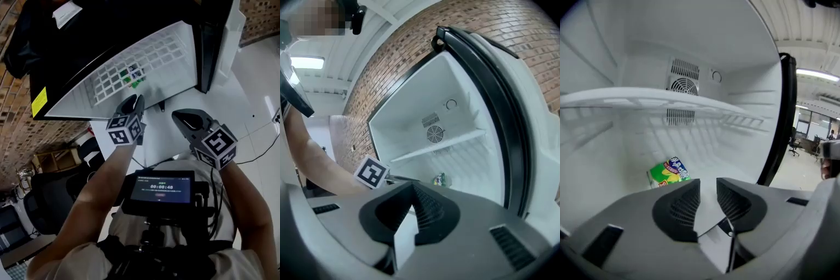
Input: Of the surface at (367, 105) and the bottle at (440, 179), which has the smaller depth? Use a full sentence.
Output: Depth-wise, of the surface at (367, 105) and the bottle at (440, 179), the nearer is the bottle at (440, 179).
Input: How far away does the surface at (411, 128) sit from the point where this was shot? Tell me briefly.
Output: The surface at (411, 128) sits 463 millimeters from the camera.
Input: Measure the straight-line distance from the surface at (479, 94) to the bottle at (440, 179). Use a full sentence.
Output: Between the surface at (479, 94) and the bottle at (440, 179), the distance is 343 millimeters.
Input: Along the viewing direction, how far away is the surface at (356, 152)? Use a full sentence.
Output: The camera sees the surface at (356, 152) at a depth of 1308 millimeters.
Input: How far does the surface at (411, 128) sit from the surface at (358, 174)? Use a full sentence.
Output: Measured point to point, the surface at (358, 174) and the surface at (411, 128) are 355 millimeters apart.
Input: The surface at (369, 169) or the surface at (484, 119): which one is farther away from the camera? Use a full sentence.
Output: Measured from the camera, the farther of the surface at (369, 169) and the surface at (484, 119) is the surface at (369, 169).
